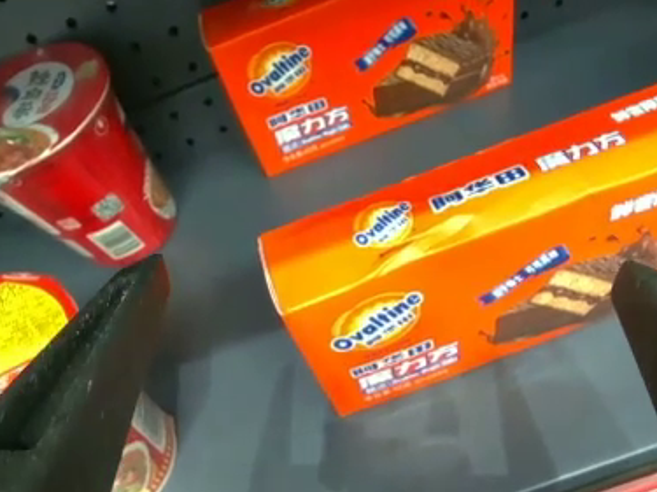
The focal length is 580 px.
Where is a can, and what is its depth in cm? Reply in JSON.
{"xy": [39, 142], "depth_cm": 28.1}
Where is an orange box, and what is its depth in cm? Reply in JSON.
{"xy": [433, 277], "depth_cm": 21.5}
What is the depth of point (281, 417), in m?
0.296
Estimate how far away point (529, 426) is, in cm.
26.7
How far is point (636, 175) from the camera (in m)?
0.203
